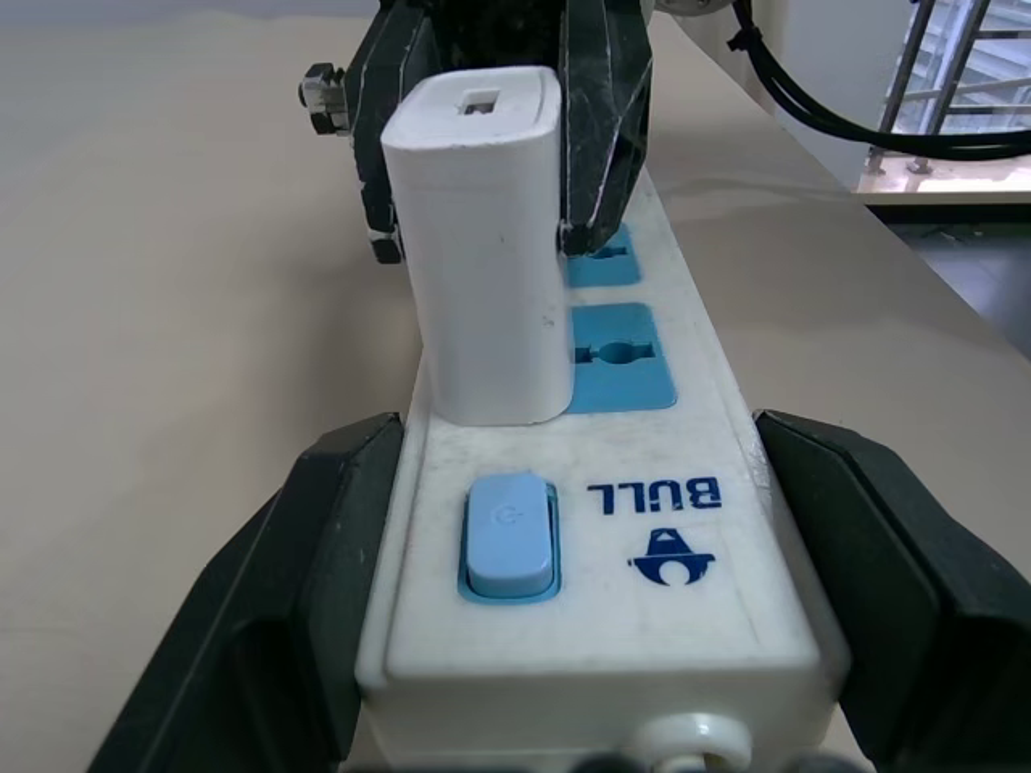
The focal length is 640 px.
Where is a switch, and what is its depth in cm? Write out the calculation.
Location: (509, 551)
Edges: (466, 536), (551, 536)
Apparent size = 551 - 466 = 85 px
Real size ≈ 1.1 cm
Depth = focal length · real size / apparent size = 640 · 1.1 / 85 = 8.3 cm
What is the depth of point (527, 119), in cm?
8.2
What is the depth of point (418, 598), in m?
0.077
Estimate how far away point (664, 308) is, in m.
0.129
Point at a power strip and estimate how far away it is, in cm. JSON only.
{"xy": [667, 659], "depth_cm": 7.0}
